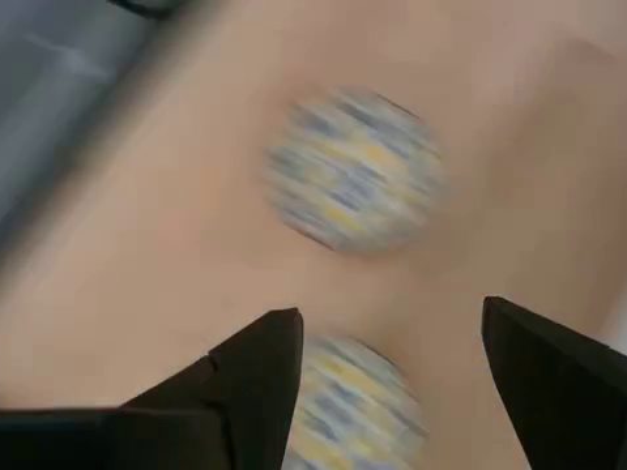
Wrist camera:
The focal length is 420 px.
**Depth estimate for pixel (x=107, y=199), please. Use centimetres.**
38.4 centimetres

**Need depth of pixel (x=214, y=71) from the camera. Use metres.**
0.395 metres

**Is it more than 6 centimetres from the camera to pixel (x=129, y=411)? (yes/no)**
no

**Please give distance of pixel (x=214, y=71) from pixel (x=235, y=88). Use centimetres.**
2.6 centimetres

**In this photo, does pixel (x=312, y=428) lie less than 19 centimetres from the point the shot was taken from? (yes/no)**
no

